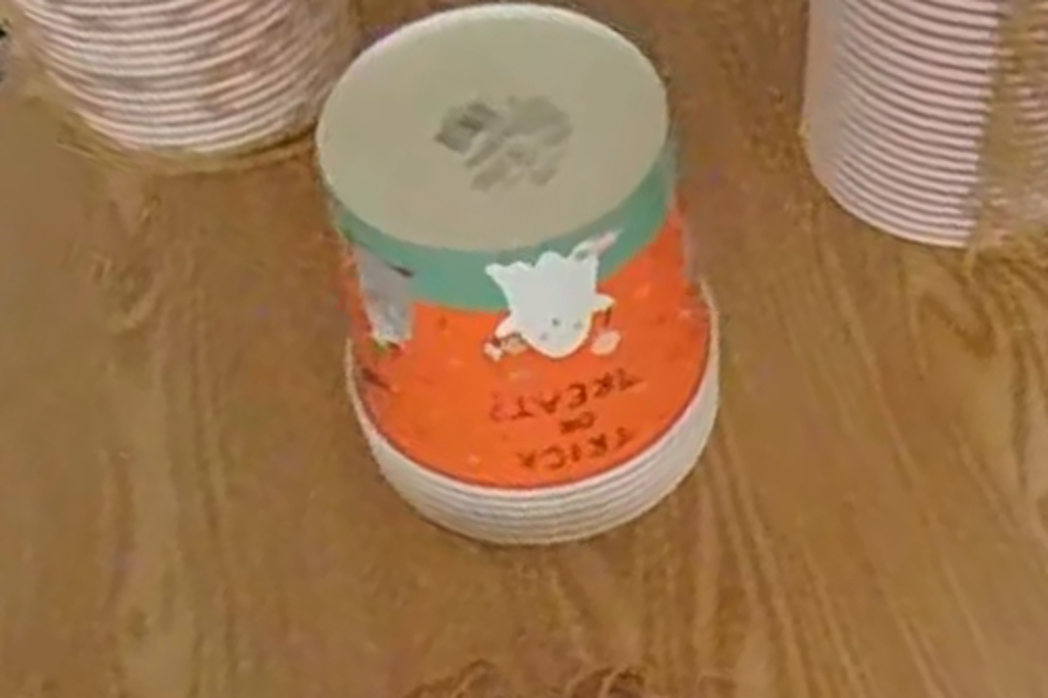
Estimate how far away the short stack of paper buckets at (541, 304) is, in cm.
58.6
